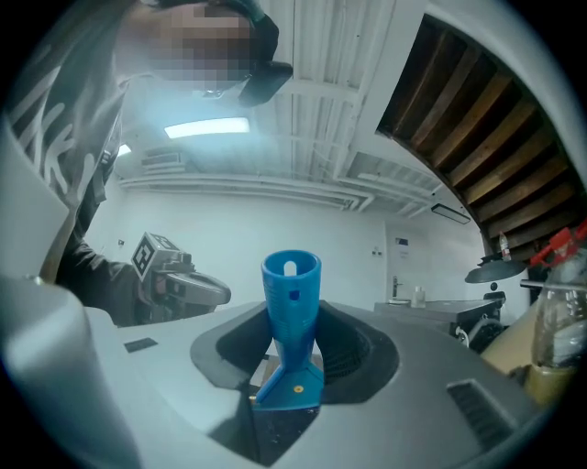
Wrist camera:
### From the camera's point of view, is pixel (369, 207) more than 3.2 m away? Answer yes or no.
No

